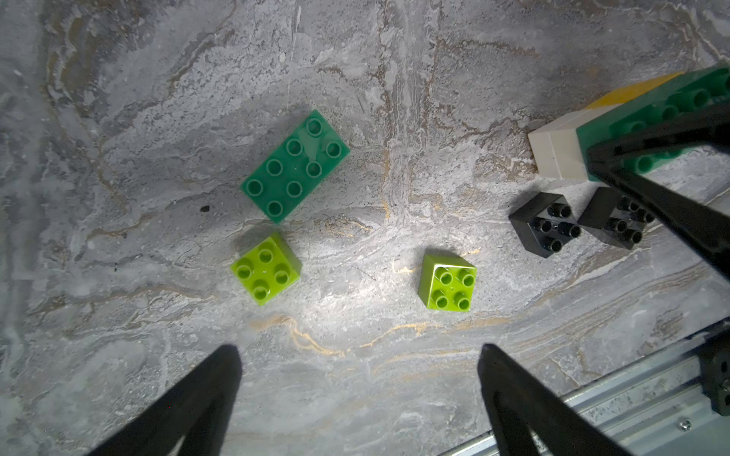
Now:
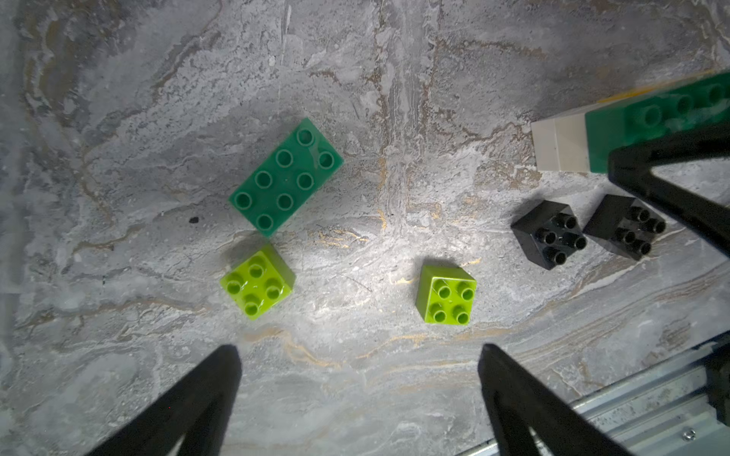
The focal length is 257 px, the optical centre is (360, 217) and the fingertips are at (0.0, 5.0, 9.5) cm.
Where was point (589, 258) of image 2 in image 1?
[584, 249]
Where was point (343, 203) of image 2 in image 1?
[348, 193]
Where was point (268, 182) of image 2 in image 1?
[278, 170]
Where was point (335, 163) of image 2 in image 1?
[342, 153]
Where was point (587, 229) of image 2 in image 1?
[582, 220]
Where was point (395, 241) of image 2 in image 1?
[398, 231]
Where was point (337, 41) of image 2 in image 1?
[344, 39]
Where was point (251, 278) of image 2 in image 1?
[261, 263]
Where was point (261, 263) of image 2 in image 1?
[270, 248]
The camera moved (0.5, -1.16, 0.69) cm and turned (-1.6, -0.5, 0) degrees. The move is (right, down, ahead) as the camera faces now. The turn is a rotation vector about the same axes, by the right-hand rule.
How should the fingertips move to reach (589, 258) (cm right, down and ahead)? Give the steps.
Match in image 1: (584, 249)
Lens distortion: small
Corrected for the turn = (584, 249) rotated by (1.6, 0.5, 0) degrees = (587, 242)
Parallax in y = 242 - 258 = -16 px
Pixels from centre = 242 - 217 = 25 px
Depth = (focal length · move down - pixels from centre · move ahead) / parallax = (257 · (-1.16) - 25 · 0.69) / (-16) = (-298.12 - 17.25) / (-16) = -315.37 / (-16) = 19.7 cm
Right of the camera ≈ 17.7 cm
Down from the camera ≈ 3.0 cm
From the fingertips = (right, down, depth) - fingertips = (17.7, 3.0, 19.7) - (0.0, 5.0, 9.5) = (17.7, -2.0, 10.2) cm
Is that point where the fingertips would close? no
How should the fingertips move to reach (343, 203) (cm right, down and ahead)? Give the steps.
Match in image 1: (348, 193)
Lens distortion: small
Corrected for the turn = (348, 193) rotated by (1.6, 0.5, 0) degrees = (350, 186)
Parallax in y = 186 - 203 = -17 px
Pixels from centre = 186 - 217 = -31 px
Depth = (focal length · move down - pixels from centre · move ahead) / parallax = (257 · (-1.16) - (-31) · 0.69) / (-17) = (-298.12 - (-21.39)) / (-17) = -276.73 / (-17) = 16.3 cm
Right of the camera = (x - centre x) · depth / focal length = (343 - 360) · 16.3 / 257 = -1.1 cm
Down from the camera = (y - centre y) · depth / focal length = (203 - 217) · 16.3 / 257 = -0.9 cm
From the fingertips = (right, down, depth) - fingertips = (-1.1, -0.9, 16.3) - (0.0, 5.0, 9.5) = (-1.1, -5.9, 6.8) cm
Is that point where the fingertips would close? no
